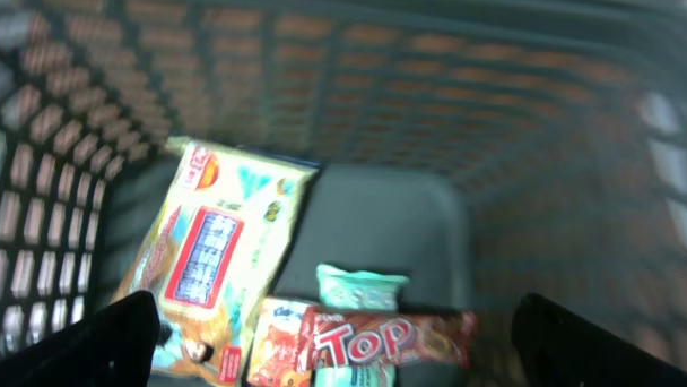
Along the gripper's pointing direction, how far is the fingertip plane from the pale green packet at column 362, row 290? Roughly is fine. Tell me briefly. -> It's 0.20 meters.
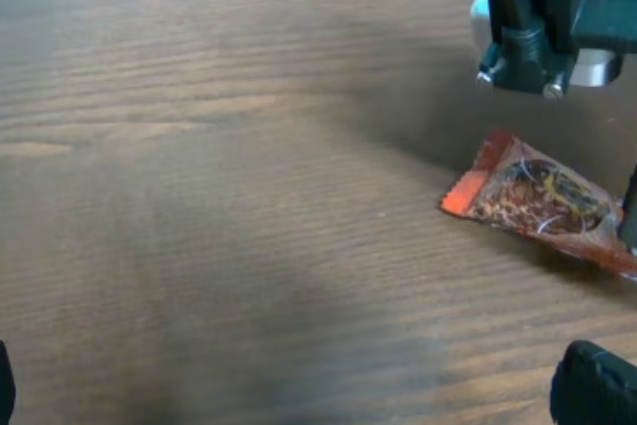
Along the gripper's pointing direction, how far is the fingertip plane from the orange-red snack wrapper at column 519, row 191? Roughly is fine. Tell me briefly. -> It's 0.15 meters.
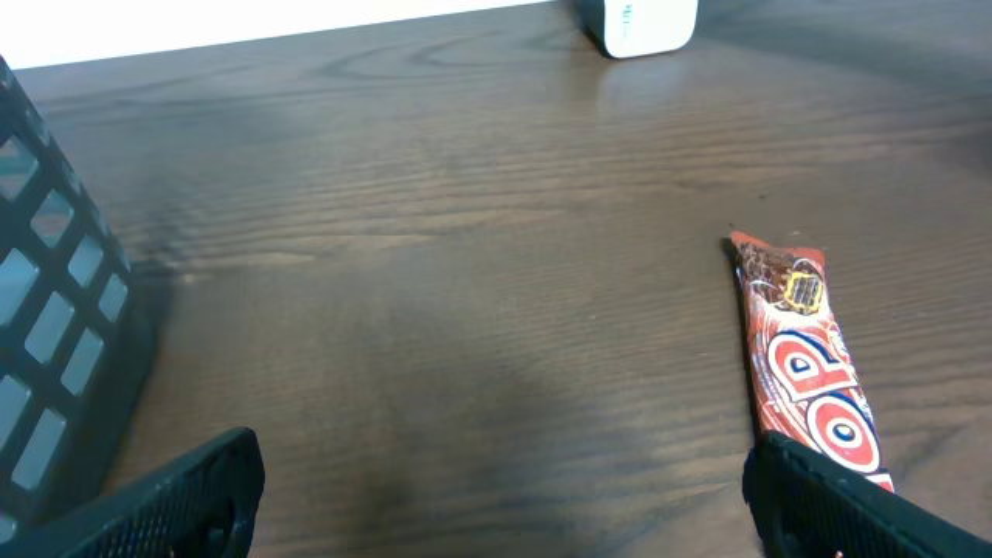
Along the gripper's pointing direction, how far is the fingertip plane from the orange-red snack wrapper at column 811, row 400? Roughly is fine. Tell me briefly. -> It's 0.10 meters.
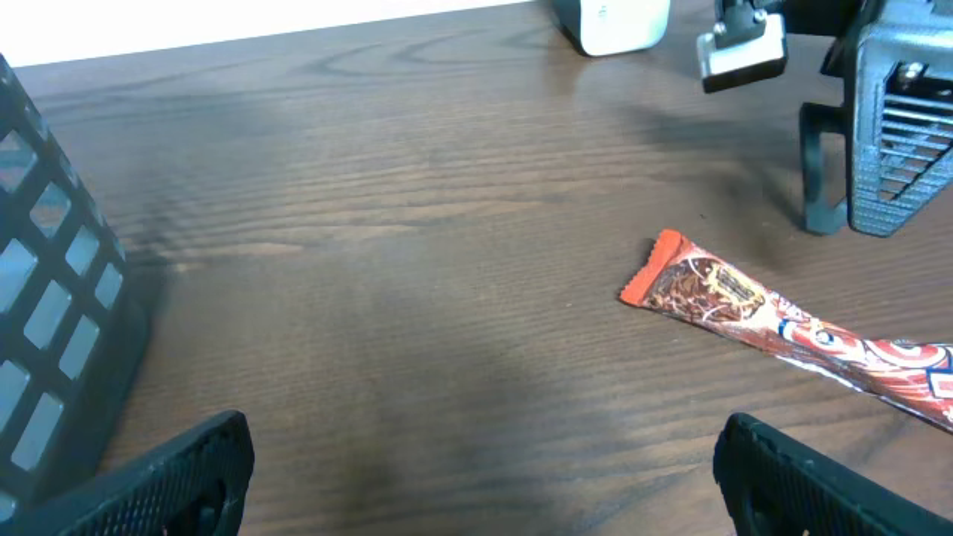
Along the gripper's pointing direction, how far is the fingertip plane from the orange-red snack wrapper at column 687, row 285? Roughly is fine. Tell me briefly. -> It's 0.15 meters.
